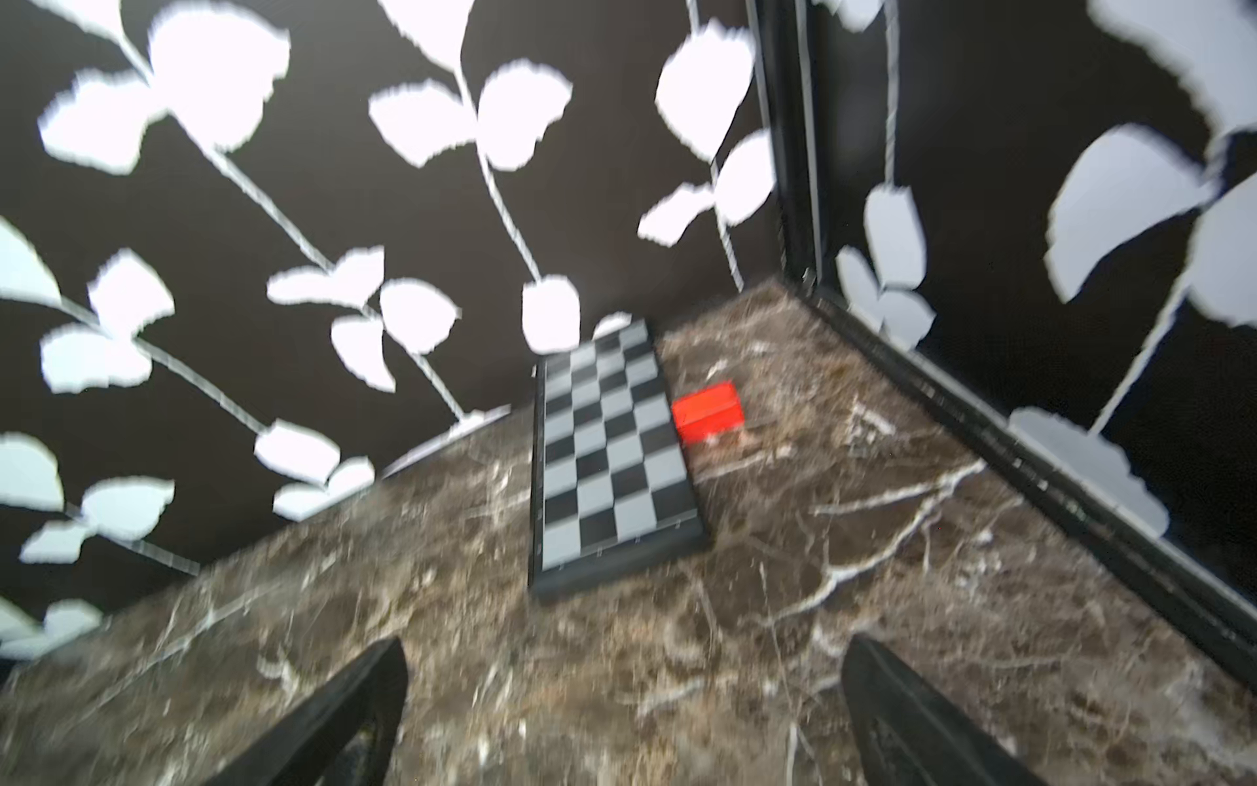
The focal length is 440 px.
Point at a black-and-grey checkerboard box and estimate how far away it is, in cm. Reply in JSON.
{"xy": [617, 519], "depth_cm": 35.1}
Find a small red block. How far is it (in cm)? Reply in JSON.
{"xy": [704, 413], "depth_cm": 39.0}
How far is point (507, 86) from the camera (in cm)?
39.8
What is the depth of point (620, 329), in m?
0.521
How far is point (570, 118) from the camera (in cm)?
42.3
